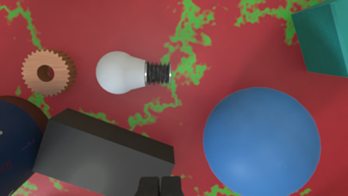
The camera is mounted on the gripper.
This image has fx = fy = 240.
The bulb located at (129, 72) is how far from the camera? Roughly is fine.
Roughly 15 centimeters.
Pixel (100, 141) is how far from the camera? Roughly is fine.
Roughly 15 centimeters.
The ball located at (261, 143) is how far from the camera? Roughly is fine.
Roughly 12 centimeters.
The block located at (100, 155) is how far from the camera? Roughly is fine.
Roughly 15 centimeters.
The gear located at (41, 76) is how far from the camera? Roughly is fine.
Roughly 16 centimeters.
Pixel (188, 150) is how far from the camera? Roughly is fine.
Roughly 19 centimeters.
